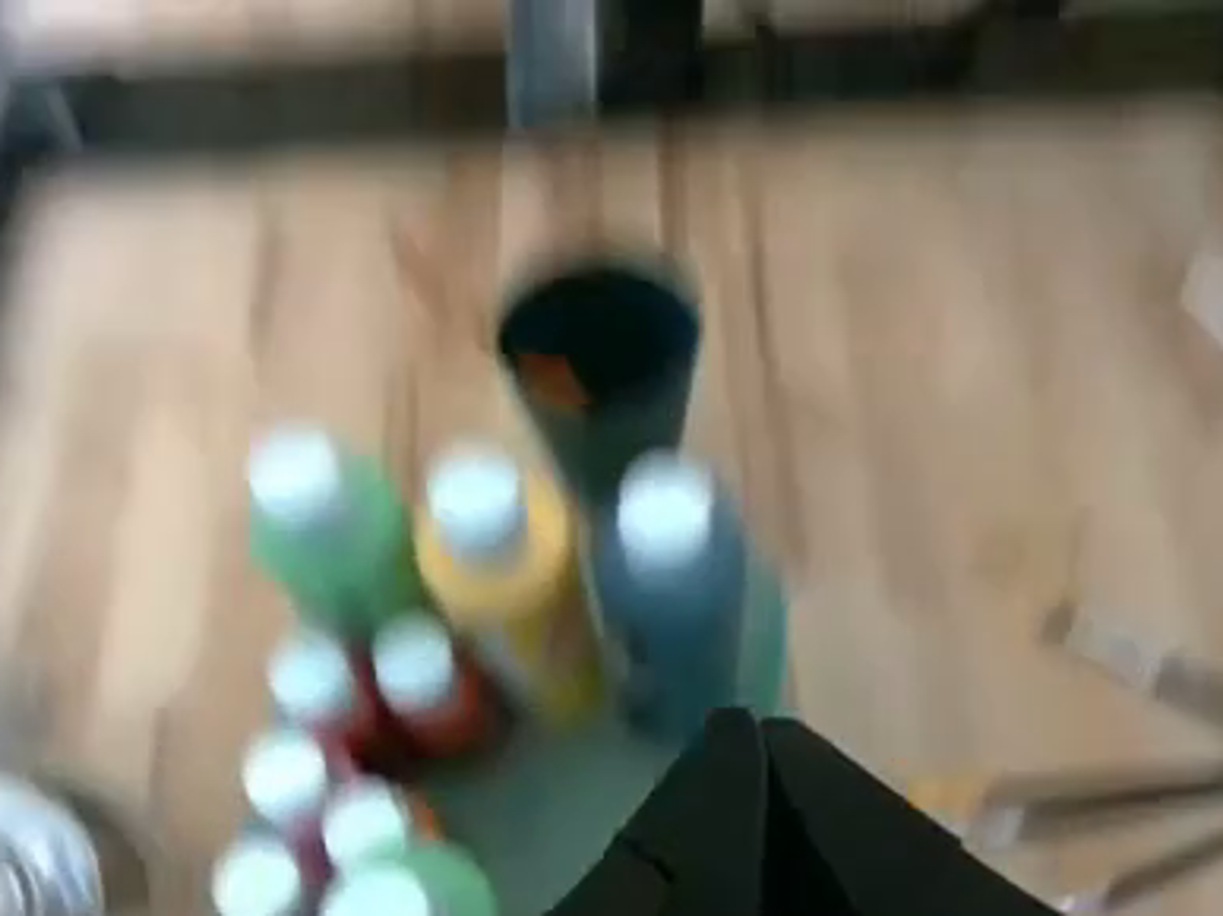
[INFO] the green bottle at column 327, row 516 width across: 4.7 centimeters
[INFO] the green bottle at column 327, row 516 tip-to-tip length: 6.9 centimeters
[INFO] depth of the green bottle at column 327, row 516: 30.9 centimeters
